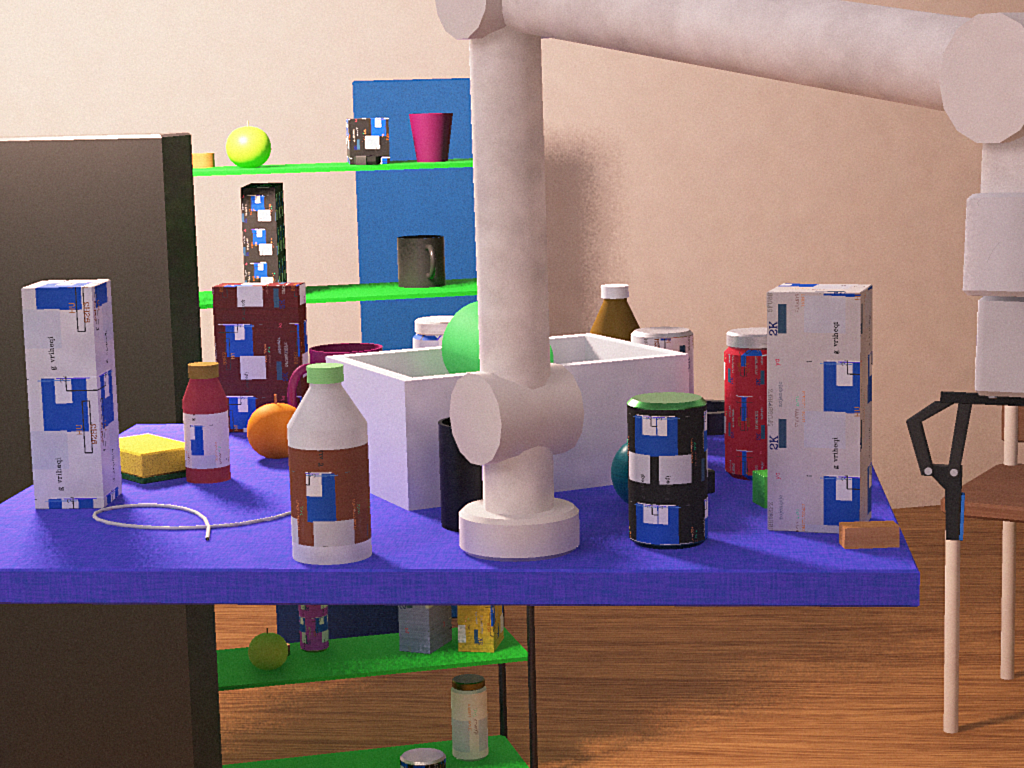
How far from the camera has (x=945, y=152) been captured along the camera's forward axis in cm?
554.0

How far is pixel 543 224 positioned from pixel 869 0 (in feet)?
13.525

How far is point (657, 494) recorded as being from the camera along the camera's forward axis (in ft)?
5.105

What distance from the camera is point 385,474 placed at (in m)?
1.780

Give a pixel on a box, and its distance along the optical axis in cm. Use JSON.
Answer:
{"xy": [819, 406], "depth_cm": 159.3}

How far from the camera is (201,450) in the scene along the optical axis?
1.878 meters

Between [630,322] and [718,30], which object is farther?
[630,322]

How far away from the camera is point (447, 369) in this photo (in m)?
1.896

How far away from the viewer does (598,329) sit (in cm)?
207.0

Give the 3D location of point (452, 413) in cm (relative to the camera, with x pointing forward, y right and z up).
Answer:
(156.9, -4.9, -2.4)

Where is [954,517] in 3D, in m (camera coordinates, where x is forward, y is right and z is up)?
(1.142, 0.266, -0.080)

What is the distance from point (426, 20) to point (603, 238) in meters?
0.777

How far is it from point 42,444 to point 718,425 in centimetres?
73.1

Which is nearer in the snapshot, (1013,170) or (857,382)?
(1013,170)

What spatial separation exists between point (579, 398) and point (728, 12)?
388 millimetres

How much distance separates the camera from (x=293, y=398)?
81.03 inches

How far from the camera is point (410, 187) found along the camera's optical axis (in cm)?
443.6

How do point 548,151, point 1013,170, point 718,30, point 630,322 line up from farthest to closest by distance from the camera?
point 548,151 → point 630,322 → point 718,30 → point 1013,170
